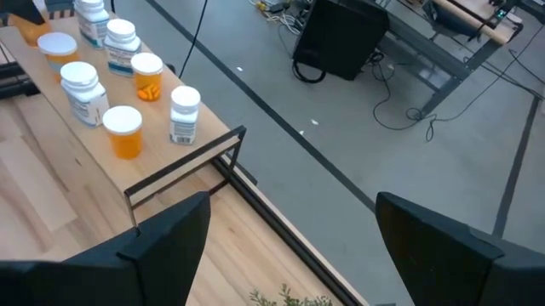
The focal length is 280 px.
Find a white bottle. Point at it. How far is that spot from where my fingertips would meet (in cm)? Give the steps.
Where the fingertips would meet: at (297, 201), depth ≈ 10.9 cm
White bottle: at (83, 89), depth ≈ 35.6 cm
Ahead = object depth − fingertip depth = 35.6 − 10.9 = 24.7 cm
Right of the fingertips ≈ -25.2 cm
Down from the fingertips ≈ -10.3 cm
Straight-line distance = √(ahead² + right² + down²) = √(24.7² + (-25.2)² + (-10.3)²) = 36.8 cm
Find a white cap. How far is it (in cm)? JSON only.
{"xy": [122, 118], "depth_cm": 35.2}
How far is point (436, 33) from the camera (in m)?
2.40
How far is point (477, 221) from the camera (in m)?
2.00
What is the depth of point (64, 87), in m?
0.35
